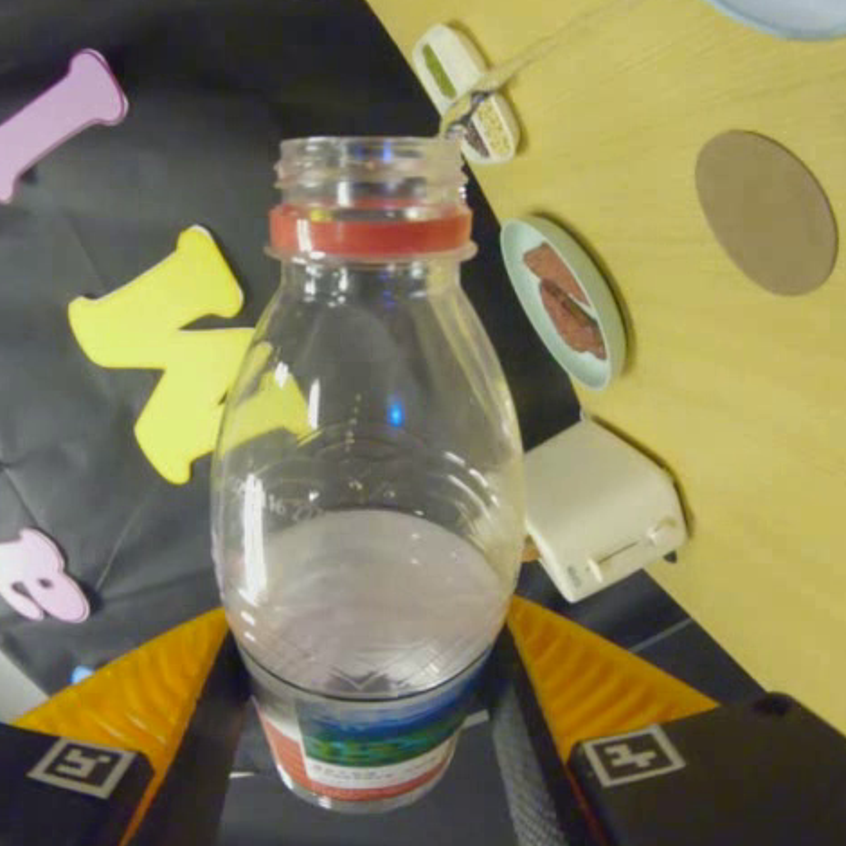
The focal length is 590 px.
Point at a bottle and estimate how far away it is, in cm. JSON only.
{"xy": [368, 458], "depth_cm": 8.7}
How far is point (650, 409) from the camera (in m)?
0.522
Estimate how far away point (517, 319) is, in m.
0.798
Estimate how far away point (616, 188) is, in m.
0.386
